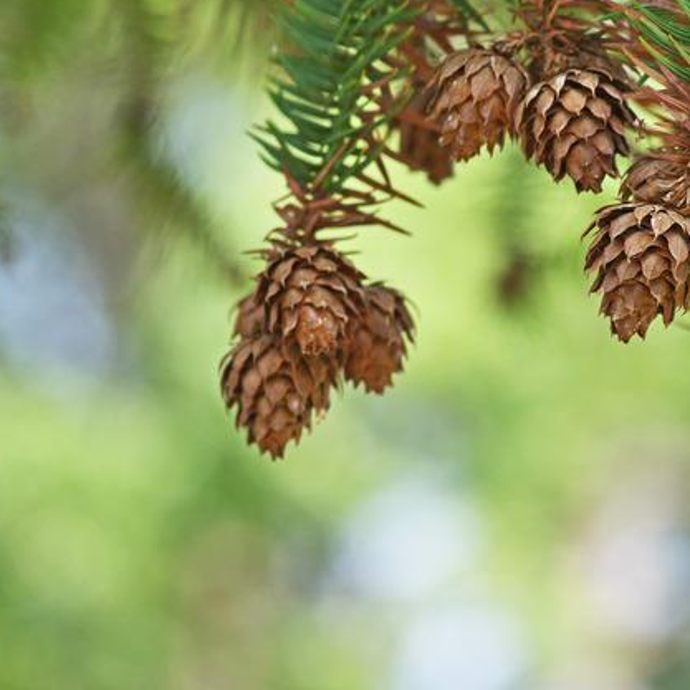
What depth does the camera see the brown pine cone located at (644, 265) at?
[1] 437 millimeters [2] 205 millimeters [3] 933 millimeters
1

